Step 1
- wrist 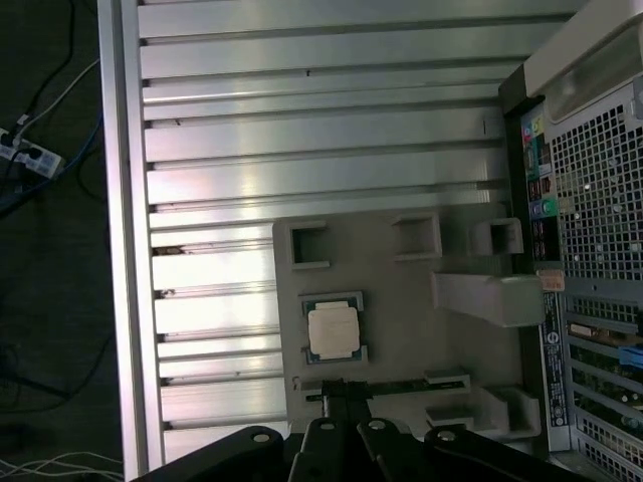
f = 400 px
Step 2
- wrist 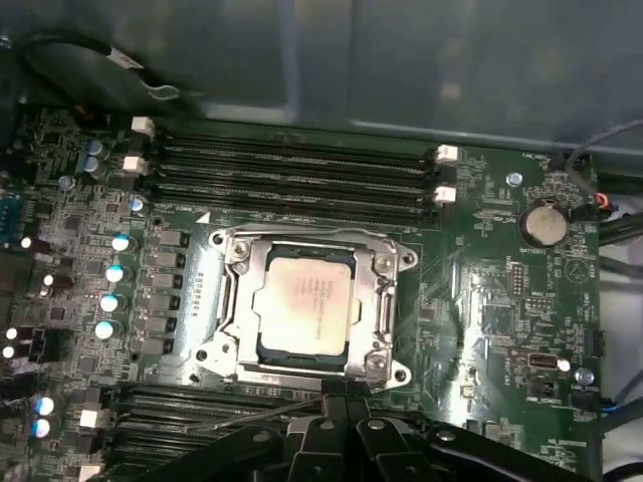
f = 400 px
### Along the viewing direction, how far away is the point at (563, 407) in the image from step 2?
about 188 millimetres

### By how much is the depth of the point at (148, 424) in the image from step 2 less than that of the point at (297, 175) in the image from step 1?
187 millimetres

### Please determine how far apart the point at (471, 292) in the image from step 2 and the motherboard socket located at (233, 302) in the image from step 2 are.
about 117 millimetres

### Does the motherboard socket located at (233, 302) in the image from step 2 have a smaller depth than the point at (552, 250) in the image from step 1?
yes

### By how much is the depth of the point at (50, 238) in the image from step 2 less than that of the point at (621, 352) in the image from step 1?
47 millimetres

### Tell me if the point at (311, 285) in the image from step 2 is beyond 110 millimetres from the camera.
yes

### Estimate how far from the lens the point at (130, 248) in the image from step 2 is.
about 195 millimetres

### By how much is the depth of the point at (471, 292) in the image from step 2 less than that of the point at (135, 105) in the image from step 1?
171 millimetres

